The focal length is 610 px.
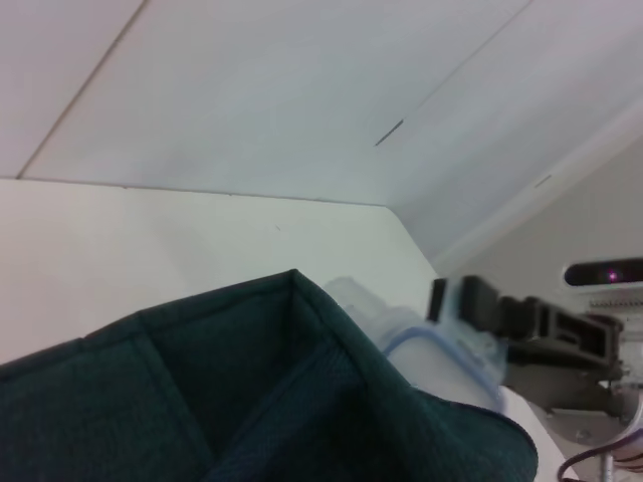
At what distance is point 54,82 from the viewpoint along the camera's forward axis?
1.191ft

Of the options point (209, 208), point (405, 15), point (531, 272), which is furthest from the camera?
point (531, 272)

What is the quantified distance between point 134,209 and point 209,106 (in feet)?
0.340

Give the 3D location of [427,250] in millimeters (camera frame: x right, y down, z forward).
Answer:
(228, 14, 1241)

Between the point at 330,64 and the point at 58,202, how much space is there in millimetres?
231

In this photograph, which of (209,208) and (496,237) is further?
(496,237)

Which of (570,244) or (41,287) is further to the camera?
(570,244)

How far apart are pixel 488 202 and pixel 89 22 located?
94.2cm

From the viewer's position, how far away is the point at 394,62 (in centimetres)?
54.0

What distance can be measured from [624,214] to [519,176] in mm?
393

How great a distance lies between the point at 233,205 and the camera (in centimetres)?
60.1

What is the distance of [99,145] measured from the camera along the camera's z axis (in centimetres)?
43.5

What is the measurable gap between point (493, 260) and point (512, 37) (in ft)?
3.088

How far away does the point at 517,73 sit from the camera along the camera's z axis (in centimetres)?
70.7

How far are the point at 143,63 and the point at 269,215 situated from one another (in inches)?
10.78

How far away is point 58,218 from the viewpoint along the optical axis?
42.5cm

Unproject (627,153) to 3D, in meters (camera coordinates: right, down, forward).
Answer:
(0.672, -0.196, 1.331)

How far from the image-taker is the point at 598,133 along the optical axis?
1.124m

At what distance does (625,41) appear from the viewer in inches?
31.08

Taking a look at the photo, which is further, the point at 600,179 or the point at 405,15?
the point at 600,179

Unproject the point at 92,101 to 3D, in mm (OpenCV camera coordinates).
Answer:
(-141, -91, 393)

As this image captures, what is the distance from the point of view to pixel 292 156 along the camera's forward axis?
59.9 cm

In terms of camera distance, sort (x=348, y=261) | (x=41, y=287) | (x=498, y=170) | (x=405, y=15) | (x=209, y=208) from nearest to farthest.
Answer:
(x=41, y=287) → (x=405, y=15) → (x=209, y=208) → (x=348, y=261) → (x=498, y=170)
